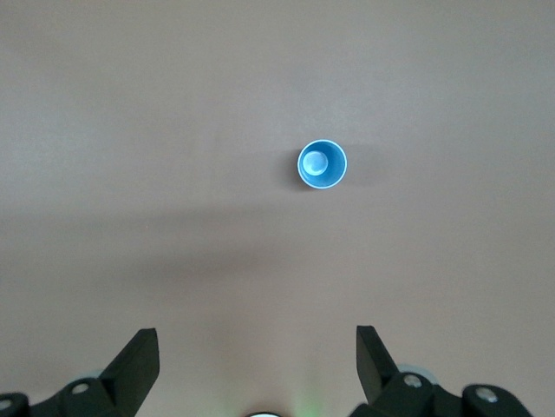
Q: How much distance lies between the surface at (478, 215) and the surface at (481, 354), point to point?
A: Approx. 29.9 centimeters.
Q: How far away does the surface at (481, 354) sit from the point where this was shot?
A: Approx. 70.0 centimeters.
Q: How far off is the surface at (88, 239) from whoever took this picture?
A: Approx. 66.7 centimeters.
